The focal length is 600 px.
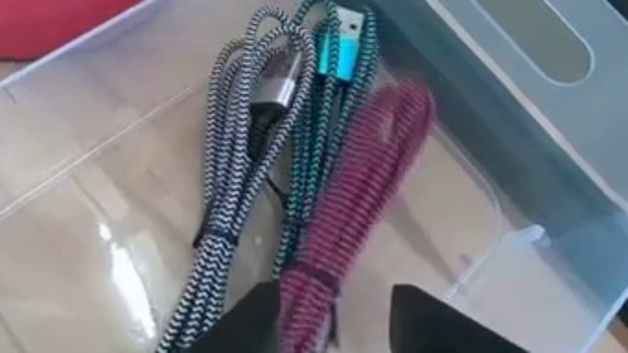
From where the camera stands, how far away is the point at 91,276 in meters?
0.178

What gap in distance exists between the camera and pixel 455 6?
0.696 feet

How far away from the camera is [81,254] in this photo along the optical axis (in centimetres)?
18.0

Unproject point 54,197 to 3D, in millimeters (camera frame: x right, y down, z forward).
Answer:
(-80, 7, 182)

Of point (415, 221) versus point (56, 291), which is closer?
point (56, 291)

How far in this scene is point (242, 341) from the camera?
0.079 m

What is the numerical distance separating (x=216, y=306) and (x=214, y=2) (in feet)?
0.384

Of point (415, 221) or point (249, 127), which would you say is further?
point (415, 221)

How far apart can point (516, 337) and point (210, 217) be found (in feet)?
0.402

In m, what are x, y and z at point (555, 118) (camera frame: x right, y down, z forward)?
(0.082, -0.020, 0.213)

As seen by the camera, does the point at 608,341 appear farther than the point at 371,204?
Yes

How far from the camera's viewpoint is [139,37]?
21.4 centimetres

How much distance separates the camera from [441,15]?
21.4cm

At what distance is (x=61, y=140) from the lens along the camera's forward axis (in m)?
0.190

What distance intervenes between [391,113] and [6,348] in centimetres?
14.0

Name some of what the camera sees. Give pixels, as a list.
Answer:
- maroon cable [345, 203]
- black-and-white braided USB cable [234, 221]

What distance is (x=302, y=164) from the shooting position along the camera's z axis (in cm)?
20.4

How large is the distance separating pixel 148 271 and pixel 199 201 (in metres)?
0.029
